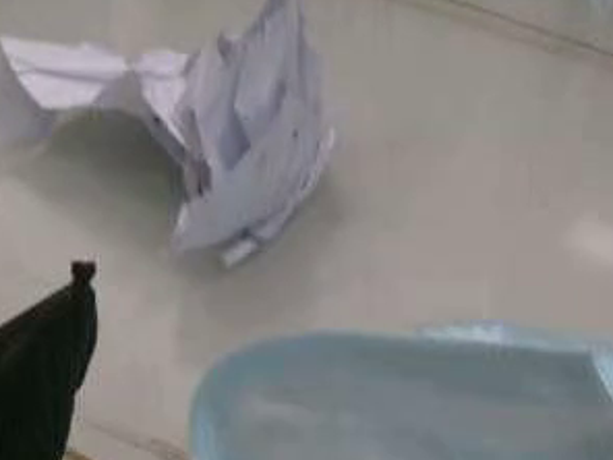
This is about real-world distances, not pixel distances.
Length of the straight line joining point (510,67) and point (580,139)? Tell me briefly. I get 2.7 inches.
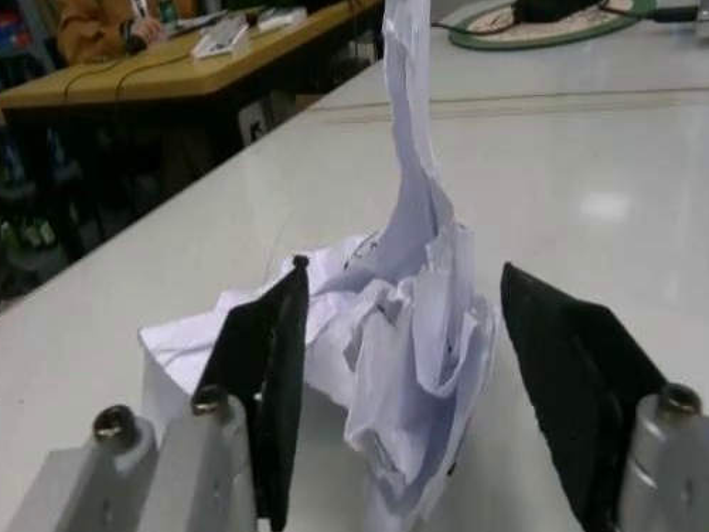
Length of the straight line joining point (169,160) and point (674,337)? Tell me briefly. I get 73.6 inches.
